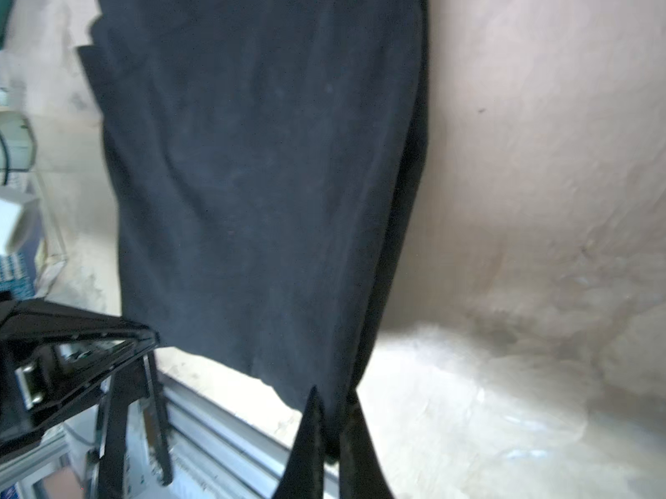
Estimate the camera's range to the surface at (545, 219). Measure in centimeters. The camera is 9.6 cm from the surface at (545, 219).
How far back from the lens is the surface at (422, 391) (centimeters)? The camera is 13.1 cm from the surface at (422, 391).
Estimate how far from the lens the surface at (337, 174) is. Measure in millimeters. 122 mm from the camera.
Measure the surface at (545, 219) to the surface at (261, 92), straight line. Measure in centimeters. The distance is about 12.8 cm.
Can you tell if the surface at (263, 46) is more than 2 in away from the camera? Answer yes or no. Yes
